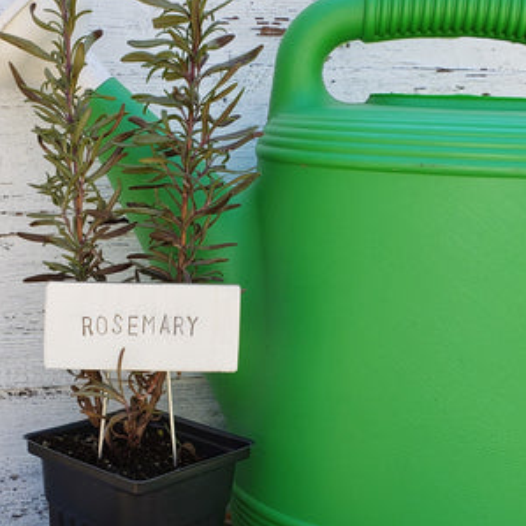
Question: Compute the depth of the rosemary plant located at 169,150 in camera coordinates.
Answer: 652 mm.

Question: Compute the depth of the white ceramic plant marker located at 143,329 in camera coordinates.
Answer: 631 mm.

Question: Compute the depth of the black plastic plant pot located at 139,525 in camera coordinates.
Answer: 636 mm.

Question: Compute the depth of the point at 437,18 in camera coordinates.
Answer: 669 mm.

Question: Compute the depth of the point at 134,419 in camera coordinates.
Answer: 667 mm.

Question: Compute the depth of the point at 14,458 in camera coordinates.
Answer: 779 mm.

